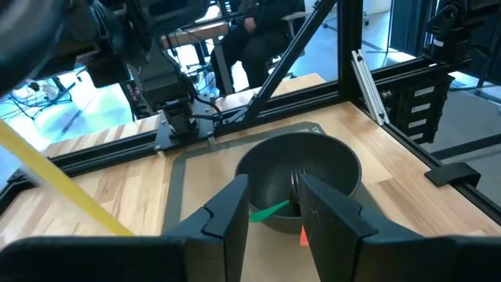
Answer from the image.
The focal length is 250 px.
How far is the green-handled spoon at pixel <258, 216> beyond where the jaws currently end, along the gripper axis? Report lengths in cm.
12.4 cm forward.
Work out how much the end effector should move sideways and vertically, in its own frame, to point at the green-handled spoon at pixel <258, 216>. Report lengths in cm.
It's 0.4 cm left and 10.5 cm down in the gripper's frame.
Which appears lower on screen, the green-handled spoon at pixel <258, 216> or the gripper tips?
The green-handled spoon at pixel <258, 216> is lower in the 2D image.
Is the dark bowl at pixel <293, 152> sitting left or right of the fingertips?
I'd say right.
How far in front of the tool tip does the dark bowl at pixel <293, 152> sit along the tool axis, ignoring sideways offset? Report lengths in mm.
Still 251 mm.
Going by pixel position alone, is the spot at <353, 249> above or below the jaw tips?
In the picture, the spot at <353, 249> is below the jaw tips.
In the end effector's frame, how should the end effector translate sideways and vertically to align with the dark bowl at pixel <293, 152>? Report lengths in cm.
The alignment correction needed for the dark bowl at pixel <293, 152> in the end effector's frame is 4.9 cm right and 8.4 cm down.
